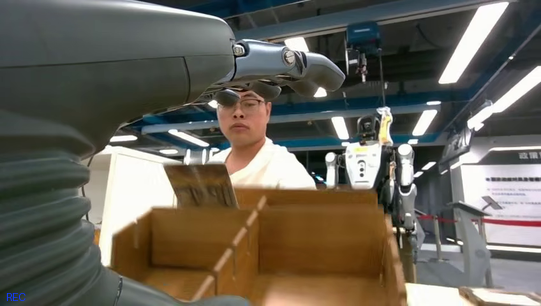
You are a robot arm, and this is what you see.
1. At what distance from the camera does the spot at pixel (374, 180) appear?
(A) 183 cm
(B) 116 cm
(A)
